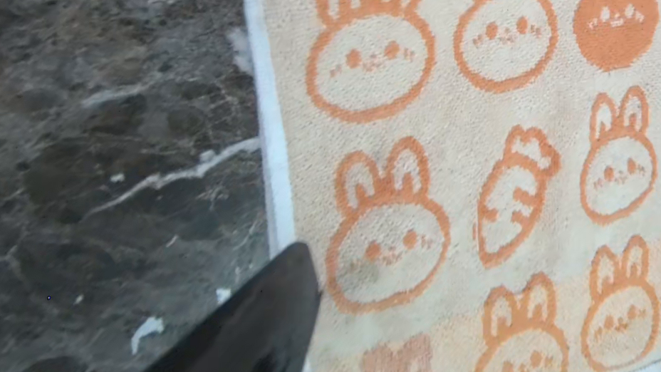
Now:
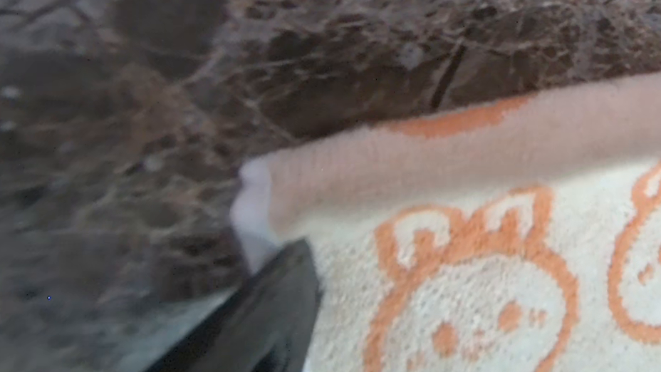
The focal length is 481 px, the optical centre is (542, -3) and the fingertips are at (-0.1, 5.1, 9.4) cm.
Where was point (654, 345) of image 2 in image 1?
[487, 91]
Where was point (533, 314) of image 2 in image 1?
[406, 52]
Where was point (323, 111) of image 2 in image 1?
out of view
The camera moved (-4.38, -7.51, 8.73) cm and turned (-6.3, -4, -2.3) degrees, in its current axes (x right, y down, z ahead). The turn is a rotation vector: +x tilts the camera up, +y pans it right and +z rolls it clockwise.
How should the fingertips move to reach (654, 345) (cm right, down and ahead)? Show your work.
Match in image 1: (487, 91)
Lens distortion: small
Corrected for the turn = (487, 91) rotated by (6.3, 4, 2.3) degrees = (519, 35)
Parallax in y = 35 - 345 = -310 px
Pixels from centre = 35 - (-3) = 38 px
Depth = (focal length · move down - pixels from centre · move ahead) / parallax = (481 · (-7.51) - 38 · 8.73) / (-310) = (-3612.31 - 331.74) / (-310) = -3944.05 / (-310) = 12.7 cm
Right of the camera ≈ 3.0 cm
Down from the camera ≈ 8.6 cm
From the fingertips = (right, down, depth) - fingertips = (3.0, 8.6, 12.7) - (-0.1, 5.1, 9.4) = (3.1, 3.5, 3.3) cm
Between the fingers? no
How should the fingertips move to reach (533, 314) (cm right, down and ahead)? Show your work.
Match in image 1: (406, 52)
Lens distortion: small
Corrected for the turn = (406, 52) rotated by (6.3, 4, 2.3) degrees = (441, -6)
Parallax in y = -6 - 314 = -320 px
Pixels from centre = -6 - (-3) = -3 px
Depth = (focal length · move down - pixels from centre · move ahead) / parallax = (481 · (-7.51) - (-3) · 8.73) / (-320) = (-3612.31 - (-26.19)) / (-320) = -3586.12 / (-320) = 11.2 cm
Right of the camera ≈ -0.2 cm
Down from the camera ≈ 6.9 cm
From the fingertips = (right, down, depth) - fingertips = (-0.2, 6.9, 11.2) - (-0.1, 5.1, 9.4) = (-0.1, 1.8, 1.8) cm
Between the fingers? no
